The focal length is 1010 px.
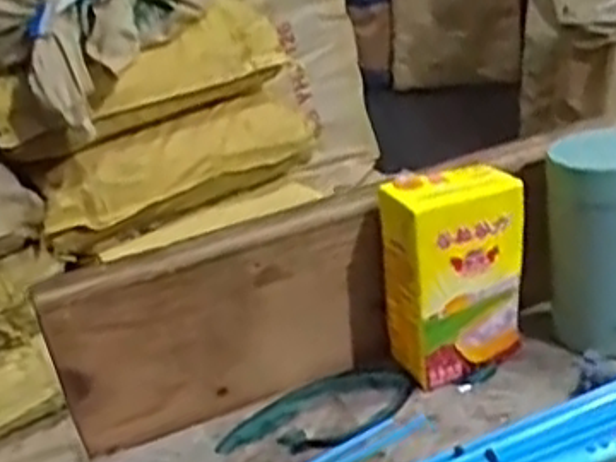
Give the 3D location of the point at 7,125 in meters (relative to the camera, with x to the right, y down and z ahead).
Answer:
(-0.402, -0.141, 1.369)

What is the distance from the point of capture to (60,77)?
1.236 meters

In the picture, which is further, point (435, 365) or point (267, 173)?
point (267, 173)

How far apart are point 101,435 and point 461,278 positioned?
0.665 ft

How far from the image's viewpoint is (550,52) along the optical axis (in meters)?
2.466

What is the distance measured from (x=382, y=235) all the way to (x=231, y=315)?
9.2cm

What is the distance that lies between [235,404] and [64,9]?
1001mm

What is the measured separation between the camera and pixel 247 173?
59.11 inches

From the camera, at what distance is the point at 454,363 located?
0.532m

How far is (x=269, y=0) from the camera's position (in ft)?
5.706

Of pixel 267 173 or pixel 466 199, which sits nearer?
pixel 466 199

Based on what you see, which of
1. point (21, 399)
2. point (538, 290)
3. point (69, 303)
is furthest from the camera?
point (21, 399)

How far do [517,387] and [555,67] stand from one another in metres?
2.101

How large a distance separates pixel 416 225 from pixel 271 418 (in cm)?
12.6

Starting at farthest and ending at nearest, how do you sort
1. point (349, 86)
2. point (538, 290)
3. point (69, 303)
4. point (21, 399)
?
point (349, 86) → point (21, 399) → point (538, 290) → point (69, 303)

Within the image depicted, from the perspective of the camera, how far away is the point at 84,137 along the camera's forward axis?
1.378 metres

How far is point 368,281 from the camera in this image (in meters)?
0.562

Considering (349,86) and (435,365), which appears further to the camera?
(349,86)

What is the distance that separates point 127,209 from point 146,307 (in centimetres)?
98.8

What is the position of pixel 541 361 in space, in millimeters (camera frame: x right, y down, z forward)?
(127, 71, 546)

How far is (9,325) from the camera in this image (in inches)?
56.56

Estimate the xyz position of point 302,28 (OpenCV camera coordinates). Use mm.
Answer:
(-10, -346, 1730)

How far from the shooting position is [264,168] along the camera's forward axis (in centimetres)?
151.7
